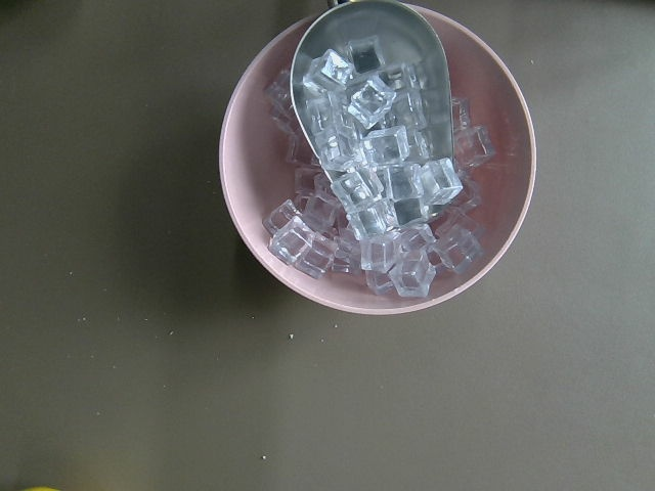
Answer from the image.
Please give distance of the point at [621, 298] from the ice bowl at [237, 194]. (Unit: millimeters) 317 millimeters
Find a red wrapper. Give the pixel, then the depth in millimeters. not in the image
